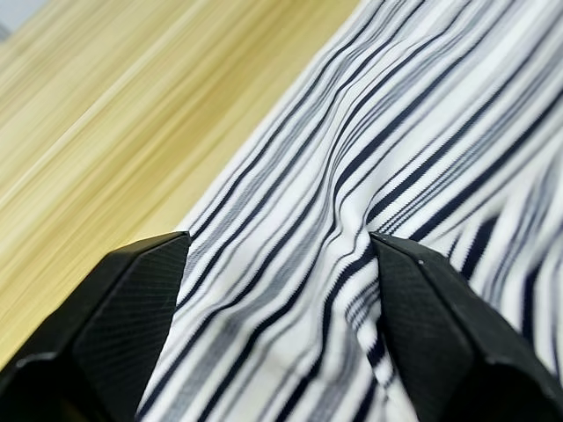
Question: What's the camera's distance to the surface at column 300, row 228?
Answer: The surface at column 300, row 228 sits about 4.6 inches away.

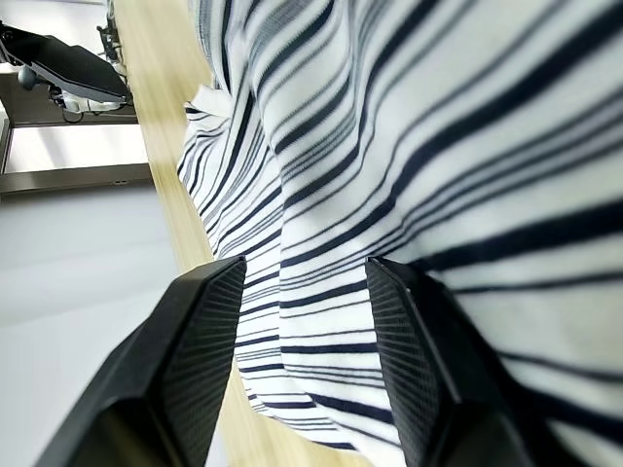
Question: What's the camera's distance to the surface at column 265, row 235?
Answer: The surface at column 265, row 235 sits about 7.1 inches away.

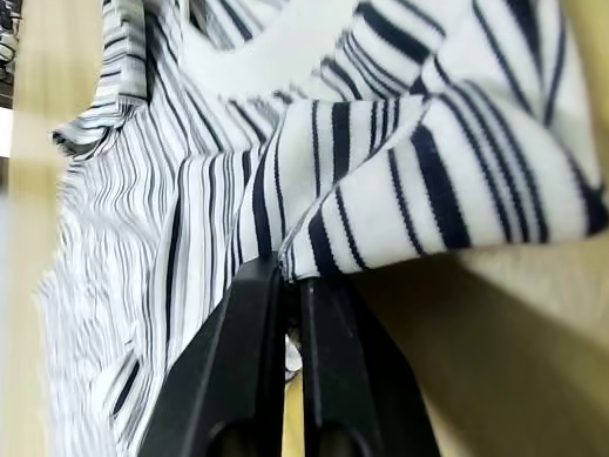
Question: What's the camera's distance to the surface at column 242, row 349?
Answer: The surface at column 242, row 349 sits about 2.3 inches away.

